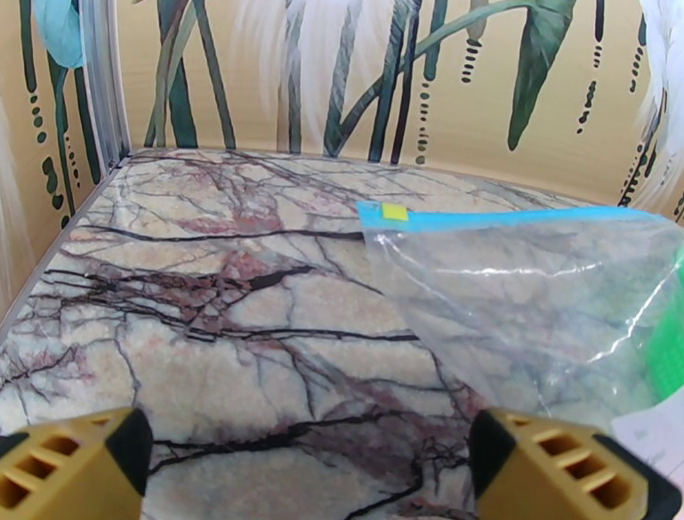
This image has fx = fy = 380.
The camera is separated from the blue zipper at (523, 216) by 0.367 metres.
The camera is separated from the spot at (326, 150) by 0.444 metres.
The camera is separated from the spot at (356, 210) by 0.343 metres.
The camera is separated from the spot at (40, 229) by 0.290 metres.
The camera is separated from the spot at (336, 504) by 0.157 metres.
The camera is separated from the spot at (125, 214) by 0.317 metres.
